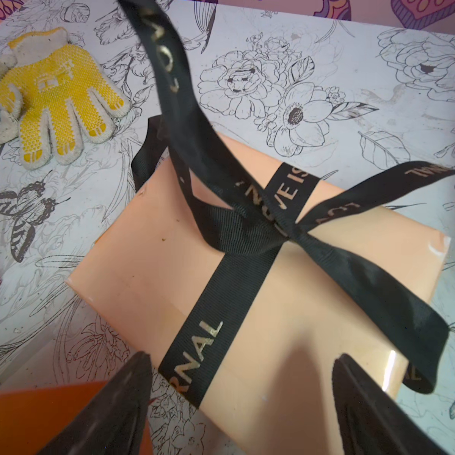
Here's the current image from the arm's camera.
you're the gripper. is the black ribbon seen at (246, 229) less than 100 mm from your fingertips? Yes or no?
Answer:
Yes.
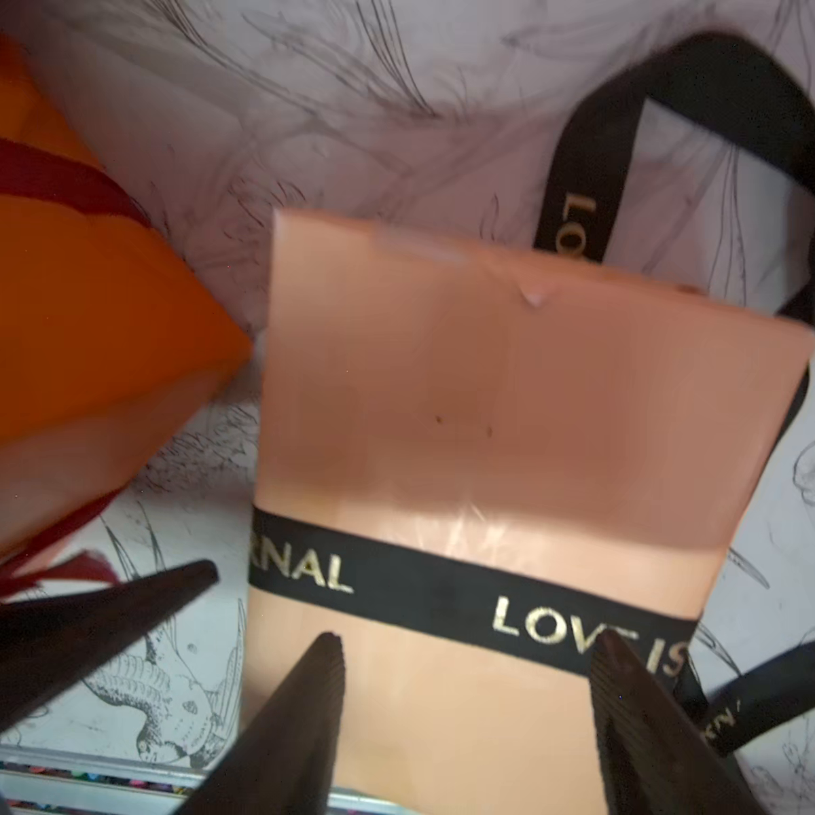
you're the gripper. is the black lettered ribbon seen at (714, 80) less than 70 mm from your fingertips? Yes or no?
Answer:
No.
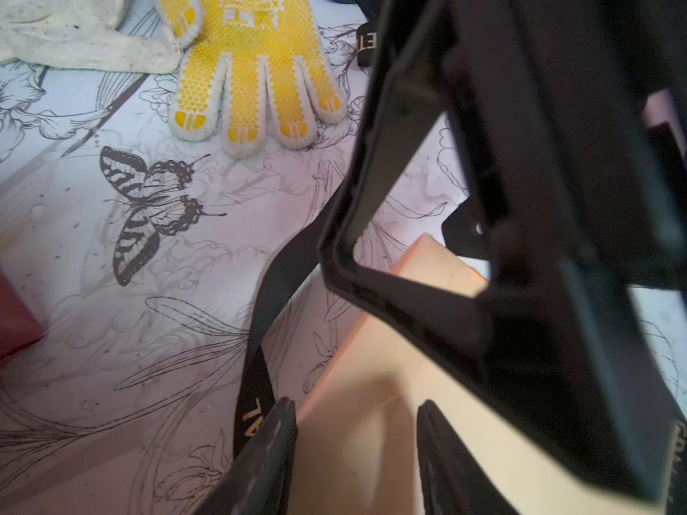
you're the gripper. is the glove seen at (256, 50) less than 100 mm from your fingertips? Yes or no?
Answer:
No.
